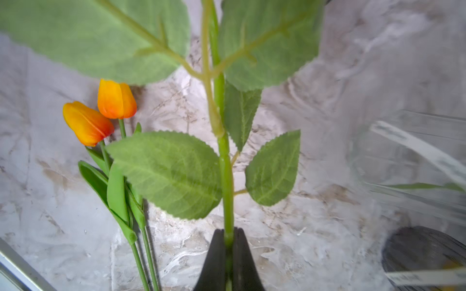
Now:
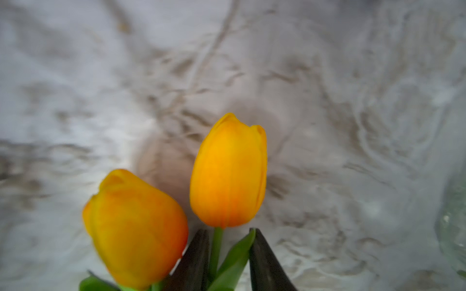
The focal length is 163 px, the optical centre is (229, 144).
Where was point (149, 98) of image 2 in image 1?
[189, 55]
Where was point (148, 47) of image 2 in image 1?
[192, 35]
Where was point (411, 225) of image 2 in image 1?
[326, 149]
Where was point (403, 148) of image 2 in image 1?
[317, 99]
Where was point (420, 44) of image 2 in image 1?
[324, 43]
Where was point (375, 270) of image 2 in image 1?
[302, 173]
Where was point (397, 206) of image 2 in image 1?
[315, 134]
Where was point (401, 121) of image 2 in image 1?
[314, 83]
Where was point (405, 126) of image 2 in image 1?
[317, 87]
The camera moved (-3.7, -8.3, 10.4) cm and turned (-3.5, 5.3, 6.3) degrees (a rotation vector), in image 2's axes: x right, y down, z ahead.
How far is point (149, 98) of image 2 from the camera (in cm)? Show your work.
Same point in image 1: (189, 55)
Lens distortion: small, but non-square pixels can throw off triangulation
Depth by eye: about 7.9 cm
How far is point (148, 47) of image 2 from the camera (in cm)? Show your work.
Same point in image 1: (192, 35)
Lens distortion: small, but non-square pixels can throw off triangulation
Depth by eye: about 7.5 cm
